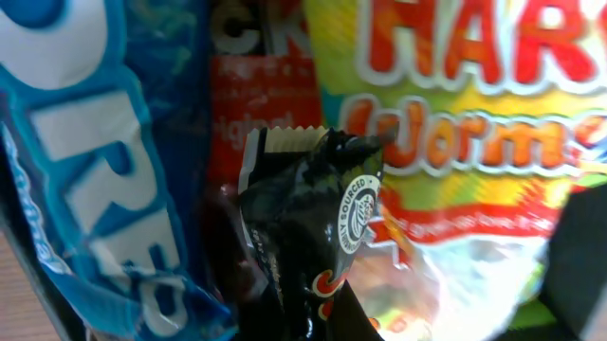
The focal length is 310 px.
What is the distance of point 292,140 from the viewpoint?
3.23 inches

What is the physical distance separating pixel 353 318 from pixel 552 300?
14.1cm

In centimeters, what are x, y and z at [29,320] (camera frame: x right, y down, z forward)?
(-15.7, 8.5, 17.3)

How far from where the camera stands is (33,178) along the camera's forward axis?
0.203 ft

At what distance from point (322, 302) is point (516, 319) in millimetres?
127

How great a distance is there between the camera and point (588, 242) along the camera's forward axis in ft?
0.42

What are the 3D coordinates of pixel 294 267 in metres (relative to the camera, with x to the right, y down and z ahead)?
(-0.002, 0.022, 0.069)

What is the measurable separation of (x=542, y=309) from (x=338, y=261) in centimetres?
13.6

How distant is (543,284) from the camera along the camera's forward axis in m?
0.15

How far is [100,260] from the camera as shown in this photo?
7.0 centimetres

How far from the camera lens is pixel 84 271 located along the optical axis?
6.9 centimetres

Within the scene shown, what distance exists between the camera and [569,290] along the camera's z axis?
138 mm

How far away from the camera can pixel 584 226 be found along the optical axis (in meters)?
0.13
